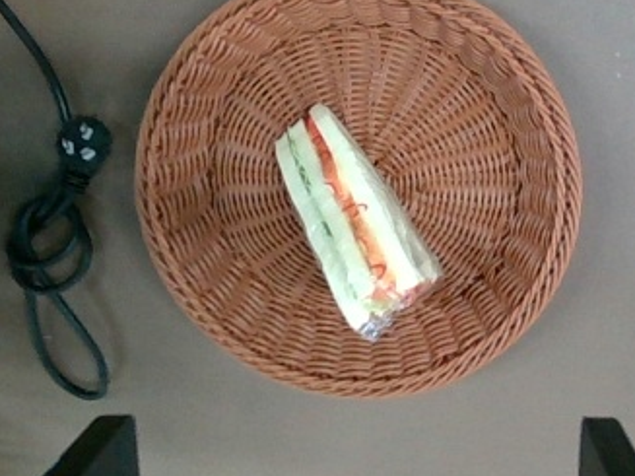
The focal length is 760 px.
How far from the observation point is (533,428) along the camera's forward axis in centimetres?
59.2

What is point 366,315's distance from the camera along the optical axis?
43.8 centimetres

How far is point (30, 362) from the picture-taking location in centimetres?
64.1

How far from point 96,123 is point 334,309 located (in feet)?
0.707

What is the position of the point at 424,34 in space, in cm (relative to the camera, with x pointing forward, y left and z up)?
(48.6, -7.1, 13.5)

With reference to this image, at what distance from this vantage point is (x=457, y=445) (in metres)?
0.607

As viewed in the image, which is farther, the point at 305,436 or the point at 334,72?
the point at 305,436

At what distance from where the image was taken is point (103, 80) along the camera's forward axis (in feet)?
1.812

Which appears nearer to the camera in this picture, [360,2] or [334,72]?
[360,2]

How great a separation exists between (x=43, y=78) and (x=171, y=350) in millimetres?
225

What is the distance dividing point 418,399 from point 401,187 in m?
0.179

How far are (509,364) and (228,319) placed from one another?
216mm

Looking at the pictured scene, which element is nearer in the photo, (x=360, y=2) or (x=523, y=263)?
(x=360, y=2)

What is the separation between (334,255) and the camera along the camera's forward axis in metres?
0.455

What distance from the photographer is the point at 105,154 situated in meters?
0.555

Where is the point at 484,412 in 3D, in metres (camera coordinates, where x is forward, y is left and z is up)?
(0.594, -0.133, -0.138)

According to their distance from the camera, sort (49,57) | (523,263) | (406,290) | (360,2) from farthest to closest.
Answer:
(49,57) → (523,263) → (360,2) → (406,290)

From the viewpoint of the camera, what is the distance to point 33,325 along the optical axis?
617 mm

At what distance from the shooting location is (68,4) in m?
0.538

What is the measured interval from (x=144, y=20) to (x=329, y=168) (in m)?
0.175

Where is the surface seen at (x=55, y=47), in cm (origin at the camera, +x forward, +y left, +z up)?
(55.0, 18.3, 13.5)

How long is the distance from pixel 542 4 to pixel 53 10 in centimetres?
33.8

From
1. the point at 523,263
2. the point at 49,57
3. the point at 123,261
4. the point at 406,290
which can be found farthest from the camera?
the point at 123,261
